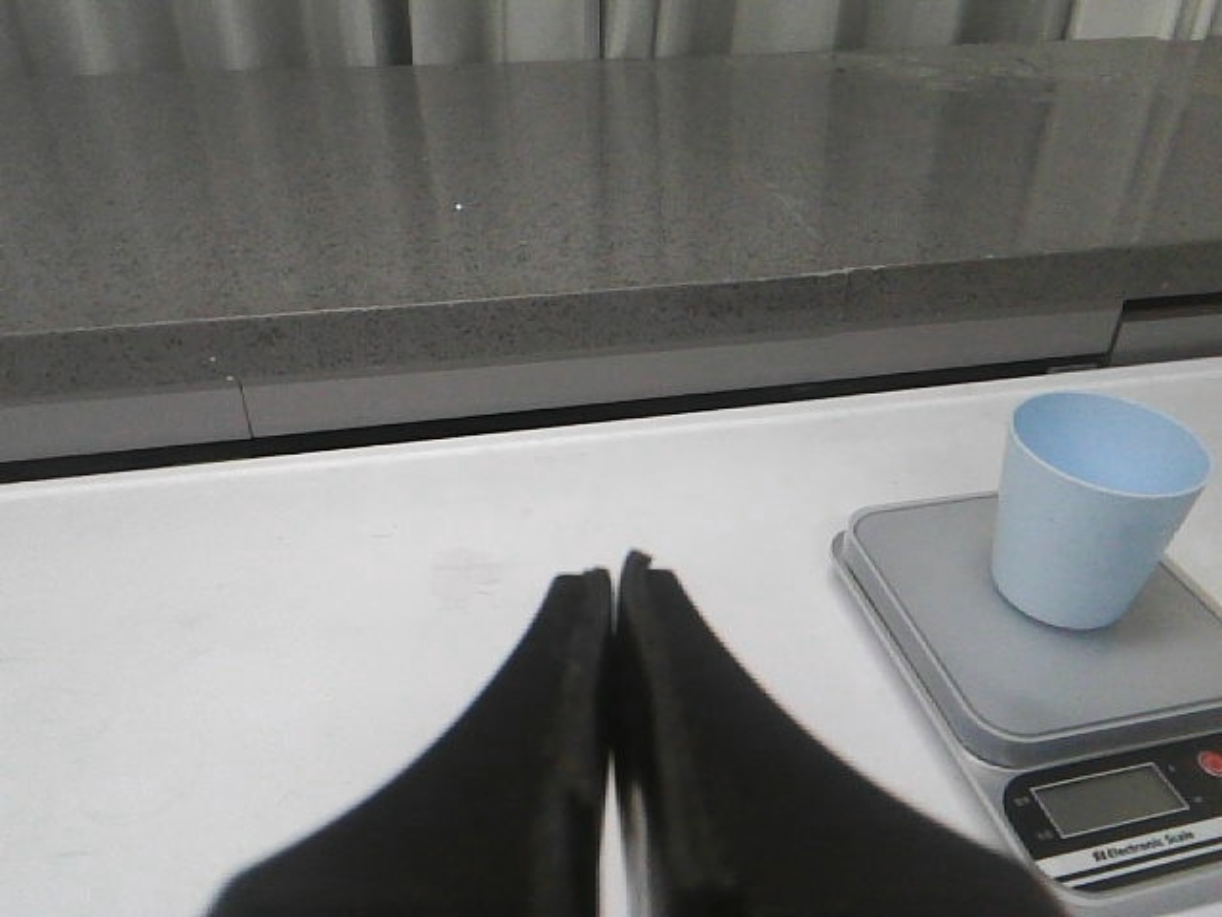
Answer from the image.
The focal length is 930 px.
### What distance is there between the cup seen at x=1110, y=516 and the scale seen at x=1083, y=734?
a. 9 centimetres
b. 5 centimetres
a.

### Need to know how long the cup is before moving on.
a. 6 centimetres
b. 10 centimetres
b.

